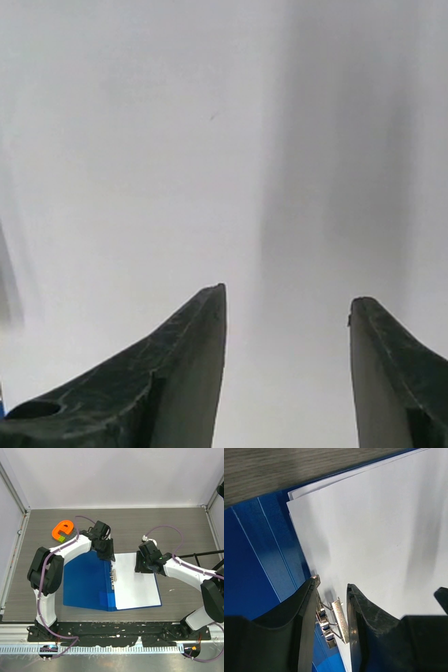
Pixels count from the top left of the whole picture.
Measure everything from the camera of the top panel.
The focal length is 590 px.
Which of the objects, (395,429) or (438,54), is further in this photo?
(438,54)

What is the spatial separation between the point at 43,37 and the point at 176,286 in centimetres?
9.2

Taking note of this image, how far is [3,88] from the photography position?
0.209 metres

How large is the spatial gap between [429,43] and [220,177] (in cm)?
7.5

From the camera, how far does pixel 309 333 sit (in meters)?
0.195

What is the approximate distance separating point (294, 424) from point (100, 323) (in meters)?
0.080

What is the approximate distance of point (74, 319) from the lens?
22.7cm

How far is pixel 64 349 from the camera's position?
232 mm

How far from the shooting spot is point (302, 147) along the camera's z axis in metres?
0.179

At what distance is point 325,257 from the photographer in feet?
0.610

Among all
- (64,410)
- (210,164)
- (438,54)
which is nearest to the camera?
(64,410)

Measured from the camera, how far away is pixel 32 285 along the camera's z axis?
0.229 metres

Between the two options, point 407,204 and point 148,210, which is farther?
point 148,210

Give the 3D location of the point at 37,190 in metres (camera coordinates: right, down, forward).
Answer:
(-0.064, -0.012, 0.216)

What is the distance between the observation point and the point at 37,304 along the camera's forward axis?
23.0cm

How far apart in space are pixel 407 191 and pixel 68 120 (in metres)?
0.113

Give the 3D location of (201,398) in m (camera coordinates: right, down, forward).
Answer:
(-0.004, 0.033, 0.113)
